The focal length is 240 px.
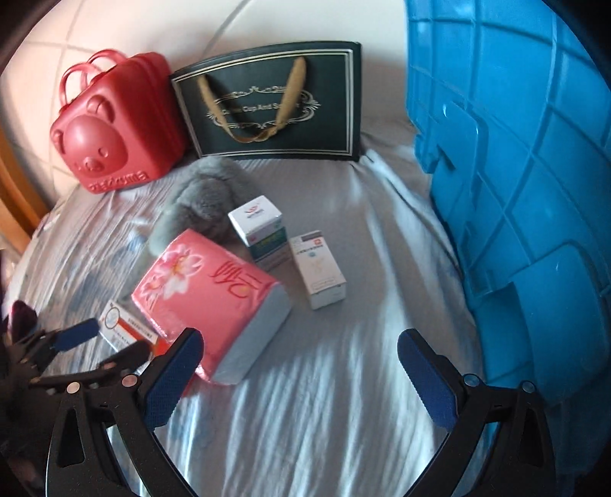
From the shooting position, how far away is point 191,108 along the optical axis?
0.877 ft

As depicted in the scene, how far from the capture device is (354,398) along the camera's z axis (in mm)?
148

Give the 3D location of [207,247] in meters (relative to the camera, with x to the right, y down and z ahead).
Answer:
(-0.076, -0.011, 0.178)

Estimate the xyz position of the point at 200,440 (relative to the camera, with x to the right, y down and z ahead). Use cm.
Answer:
(-8.0, 14.1, 13.2)

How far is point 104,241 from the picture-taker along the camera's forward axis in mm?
278

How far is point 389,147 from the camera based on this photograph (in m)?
0.325

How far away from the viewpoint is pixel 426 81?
128 mm

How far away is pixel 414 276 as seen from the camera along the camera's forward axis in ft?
0.626

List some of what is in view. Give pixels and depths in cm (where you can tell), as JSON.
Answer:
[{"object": "red case", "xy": [114, 142]}, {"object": "pale wrinkled floral cloth", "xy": [343, 401], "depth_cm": 14.7}, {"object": "blue bin", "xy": [534, 214]}, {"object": "tissue pack", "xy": [210, 302], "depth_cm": 15.0}]

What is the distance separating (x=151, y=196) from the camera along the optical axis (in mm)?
324

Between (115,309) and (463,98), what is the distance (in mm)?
334

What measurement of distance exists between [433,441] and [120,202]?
546 millimetres

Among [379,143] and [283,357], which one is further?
[379,143]

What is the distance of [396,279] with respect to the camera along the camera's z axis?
0.191m

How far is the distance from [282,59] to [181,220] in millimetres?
218

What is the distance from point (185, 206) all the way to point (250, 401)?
18.1 cm

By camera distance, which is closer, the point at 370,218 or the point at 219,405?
the point at 219,405

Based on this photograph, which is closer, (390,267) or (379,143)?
(390,267)
